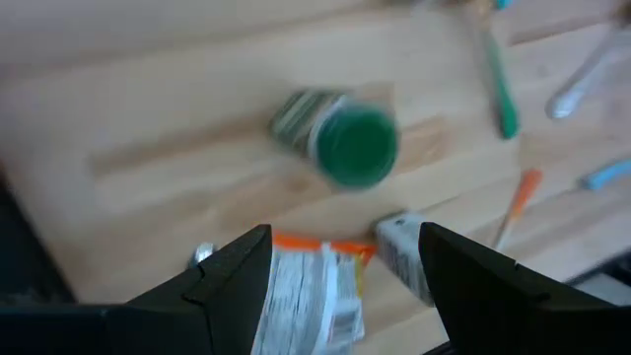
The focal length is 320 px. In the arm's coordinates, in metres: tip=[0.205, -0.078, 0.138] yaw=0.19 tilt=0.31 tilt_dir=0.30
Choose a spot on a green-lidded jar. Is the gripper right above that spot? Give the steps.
Green-lidded jar: at (345, 143)
Spot straight below the gripper: (270, 146)
Gap right in the image: about 0.020 m
Gap up in the image: about 0.021 m
Image right, in the arm's axes = (cos(yaw), sin(yaw)) = (cos(0.19), sin(0.19)) = (0.982, 0.189)
Image up, in the arm's axes = (-sin(yaw), cos(yaw)) = (-0.189, 0.982)
Move = gap right * image right + gap up * image up = 0.020 * (0.982, 0.189) + 0.021 * (-0.189, 0.982) = (0.016, 0.024) m
Target = tip + move = (0.205, -0.078) + (0.016, 0.024) = (0.221, -0.054) m
Distance to move = sqrt(0.016^2 + 0.024^2) = 0.029 m
Lined up (within 0.02 m)? 0.029 >= 0.02, so no
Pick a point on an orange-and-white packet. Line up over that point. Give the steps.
Orange-and-white packet: at (308, 287)
Spot straight below the gripper: (270, 146)
Gap right in the image: about 0.017 m
Gap up in the image: about -0.104 m
Image right, in the arm's axes = (cos(yaw), sin(yaw)) = (cos(0.19), sin(0.19)) = (0.982, 0.189)
Image up, in the arm's axes = (-sin(yaw), cos(yaw)) = (-0.189, 0.982)
Move = gap right * image right + gap up * image up = 0.017 * (0.982, 0.189) + (-0.104) * (-0.189, 0.982) = (0.036, -0.099) m
Target = tip + move = (0.205, -0.078) + (0.036, -0.099) = (0.241, -0.177) m
Distance to move = sqrt(0.036^2 + (-0.099)^2) = 0.105 m
Lined up to begin with (within 0.02 m)? 0.105 >= 0.02, so no
